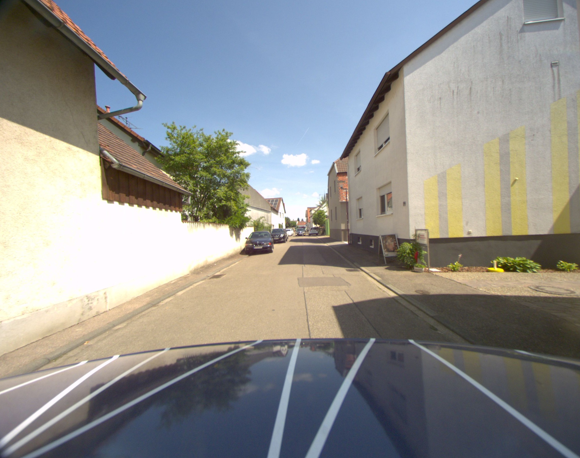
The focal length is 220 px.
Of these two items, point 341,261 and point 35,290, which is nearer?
point 35,290

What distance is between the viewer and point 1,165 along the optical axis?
123 inches

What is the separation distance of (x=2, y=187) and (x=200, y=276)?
580 centimetres

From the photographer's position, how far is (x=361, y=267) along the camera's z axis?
868cm

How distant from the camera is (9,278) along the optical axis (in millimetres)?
3162

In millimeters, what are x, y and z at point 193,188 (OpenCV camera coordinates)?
(-5022, -2140, 11718)

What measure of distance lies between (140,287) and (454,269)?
9.42 meters

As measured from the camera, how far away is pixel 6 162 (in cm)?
318

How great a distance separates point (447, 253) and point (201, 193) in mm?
12867

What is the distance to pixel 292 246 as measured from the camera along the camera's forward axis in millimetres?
19107

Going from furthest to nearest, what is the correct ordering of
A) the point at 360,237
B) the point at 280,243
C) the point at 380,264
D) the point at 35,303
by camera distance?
the point at 280,243, the point at 360,237, the point at 380,264, the point at 35,303

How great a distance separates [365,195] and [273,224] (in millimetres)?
19537

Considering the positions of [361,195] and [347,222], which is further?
[347,222]

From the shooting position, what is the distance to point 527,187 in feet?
22.0

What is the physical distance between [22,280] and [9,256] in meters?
0.38

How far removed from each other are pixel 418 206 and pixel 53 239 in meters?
9.04

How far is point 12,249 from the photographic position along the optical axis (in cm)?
320

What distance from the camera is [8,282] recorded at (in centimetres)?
314

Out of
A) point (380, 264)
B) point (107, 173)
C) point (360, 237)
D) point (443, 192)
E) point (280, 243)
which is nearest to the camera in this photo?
point (107, 173)

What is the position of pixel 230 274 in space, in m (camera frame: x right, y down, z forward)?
(-2.32, 1.79, 8.71)

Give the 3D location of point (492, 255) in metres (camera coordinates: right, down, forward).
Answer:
(6.74, 0.87, 6.96)

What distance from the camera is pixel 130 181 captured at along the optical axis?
16.7 ft
